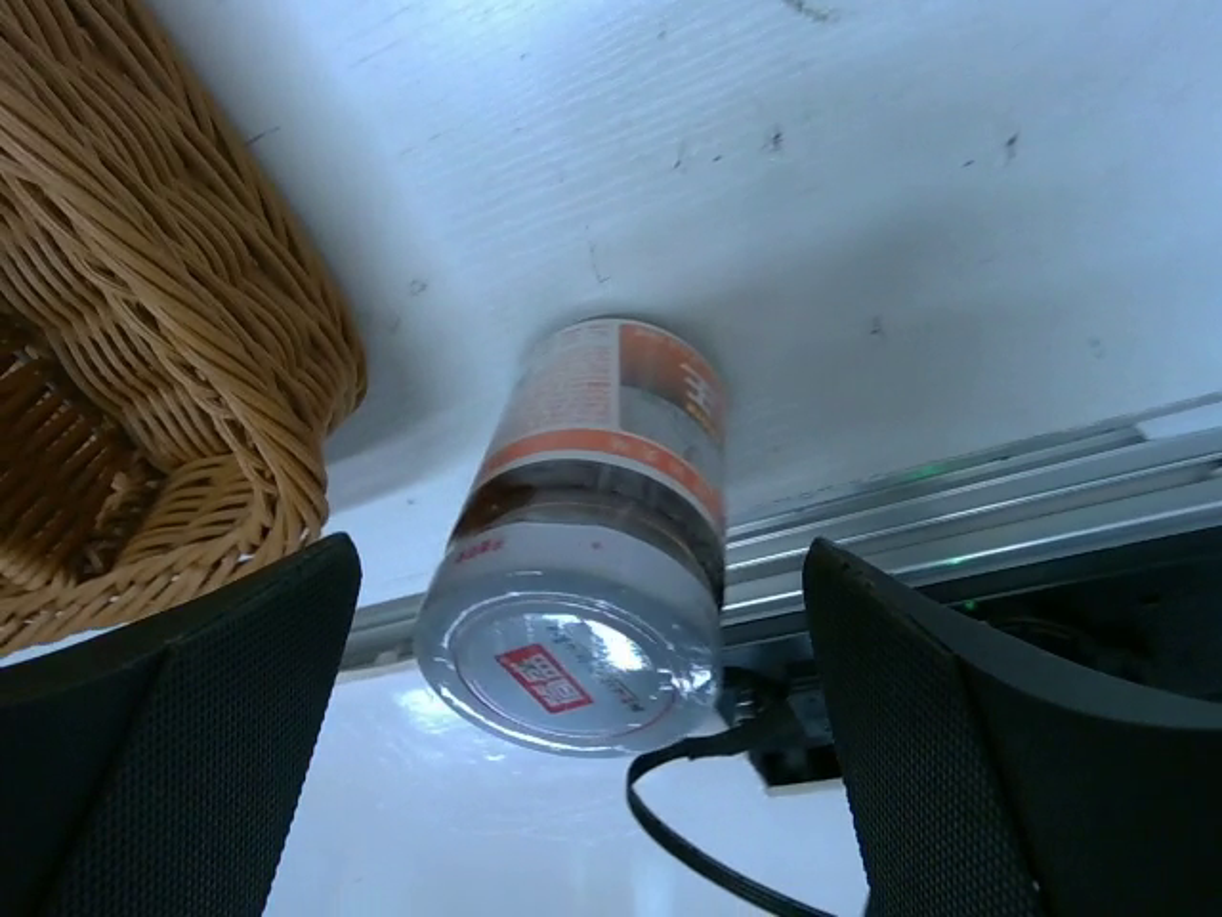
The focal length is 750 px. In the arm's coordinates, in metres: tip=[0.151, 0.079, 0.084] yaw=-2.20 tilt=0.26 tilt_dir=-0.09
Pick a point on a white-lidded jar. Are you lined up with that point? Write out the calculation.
White-lidded jar: pixel (569, 629)
Where the gripper would land: (580, 553)
Error right in the picture ≈ 0.000 m
Error up in the picture ≈ -0.002 m
Picture right, in the arm's axes = (cos(yaw), sin(yaw)) = (cos(-2.20), sin(-2.20)) = (-0.589, -0.808)
Picture up, in the arm's axes = (-sin(yaw), cos(yaw)) = (0.808, -0.589)
Move = error right · picture right + error up · picture up = 0.000 · (-0.589, -0.808) + (-0.002) · (0.808, -0.589) = (-0.002, 0.001) m
New position = tip + move = (0.151, 0.079) + (-0.002, 0.001) = (0.149, 0.080) m
Distance to move = √((-0.002)² + 0.001²) = 0.002 m
Lined up (within 0.02 m)? 0.002 < 0.02, so yes
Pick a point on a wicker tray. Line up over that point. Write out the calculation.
Wicker tray: pixel (180, 348)
Where the gripper would land: (580, 553)
Error right in the picture ≈ -0.083 m
Error up in the picture ≈ 0.032 m
Picture right, in the arm's axes = (cos(yaw), sin(yaw)) = (cos(-2.20), sin(-2.20)) = (-0.589, -0.808)
Picture up, in the arm's axes = (-sin(yaw), cos(yaw)) = (0.808, -0.589)
Move = error right · picture right + error up · picture up = -0.083 · (-0.589, -0.808) + 0.032 · (0.808, -0.589) = (0.075, 0.048) m
New position = tip + move = (0.151, 0.079) + (0.075, 0.048) = (0.226, 0.127) m
Distance to move = √(0.075² + 0.048²) = 0.089 m
Lined up already (within 0.02 m)? 0.089 ≥ 0.02, so no
